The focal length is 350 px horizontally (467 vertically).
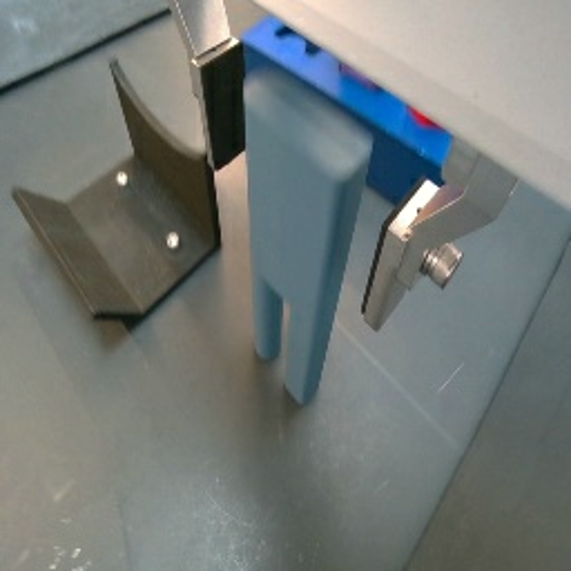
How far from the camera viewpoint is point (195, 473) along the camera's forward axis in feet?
0.700

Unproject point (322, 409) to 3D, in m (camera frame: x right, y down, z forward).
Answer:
(0.029, 0.062, 0.234)

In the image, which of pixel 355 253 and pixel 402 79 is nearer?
pixel 402 79

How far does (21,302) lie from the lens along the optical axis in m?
0.263

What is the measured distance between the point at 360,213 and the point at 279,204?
7.38 inches

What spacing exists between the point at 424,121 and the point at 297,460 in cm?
22.7

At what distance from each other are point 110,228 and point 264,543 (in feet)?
0.709

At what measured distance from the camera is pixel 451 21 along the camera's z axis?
0.065 m

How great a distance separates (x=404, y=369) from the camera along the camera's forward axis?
24.8cm

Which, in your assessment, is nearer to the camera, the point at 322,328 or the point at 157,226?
the point at 322,328

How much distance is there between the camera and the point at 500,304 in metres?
0.275

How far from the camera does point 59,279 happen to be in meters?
0.272

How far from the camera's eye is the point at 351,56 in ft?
0.274

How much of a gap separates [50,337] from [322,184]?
23.1cm

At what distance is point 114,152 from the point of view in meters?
0.339

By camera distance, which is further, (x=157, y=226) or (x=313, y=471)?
(x=157, y=226)

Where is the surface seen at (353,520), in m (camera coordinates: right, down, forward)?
(0.044, 0.104, 0.204)
